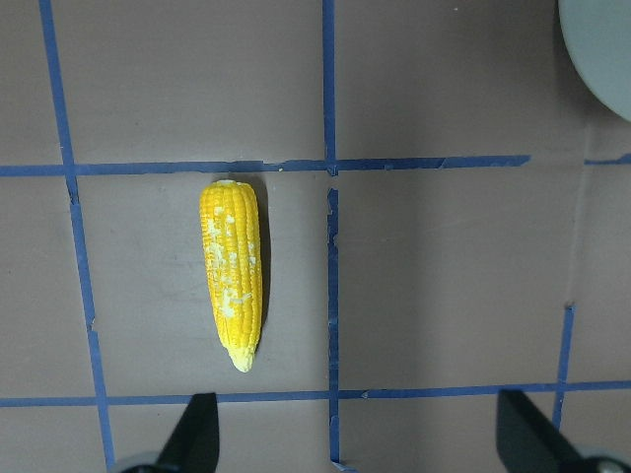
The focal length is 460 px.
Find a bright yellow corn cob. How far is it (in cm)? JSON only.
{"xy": [229, 211], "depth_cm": 38.0}
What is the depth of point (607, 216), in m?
0.438
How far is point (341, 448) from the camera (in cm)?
49.4
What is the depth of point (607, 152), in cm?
42.4
